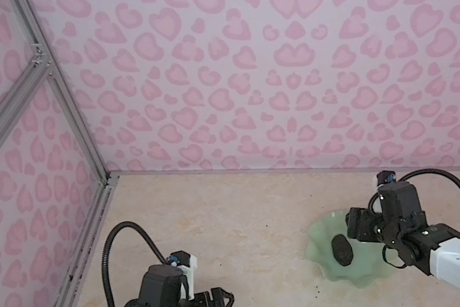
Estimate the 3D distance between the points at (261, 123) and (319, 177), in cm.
24.6
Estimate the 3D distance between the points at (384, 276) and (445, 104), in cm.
51.2
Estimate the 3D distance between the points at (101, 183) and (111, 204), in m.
0.14
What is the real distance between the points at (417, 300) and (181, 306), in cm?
57.3
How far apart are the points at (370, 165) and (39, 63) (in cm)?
93.9
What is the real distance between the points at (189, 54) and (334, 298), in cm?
69.9
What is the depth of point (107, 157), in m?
1.22
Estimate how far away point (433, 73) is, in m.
1.02
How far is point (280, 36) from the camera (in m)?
0.95
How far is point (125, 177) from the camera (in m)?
1.23
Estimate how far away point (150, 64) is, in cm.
99.6
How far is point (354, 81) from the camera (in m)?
1.04
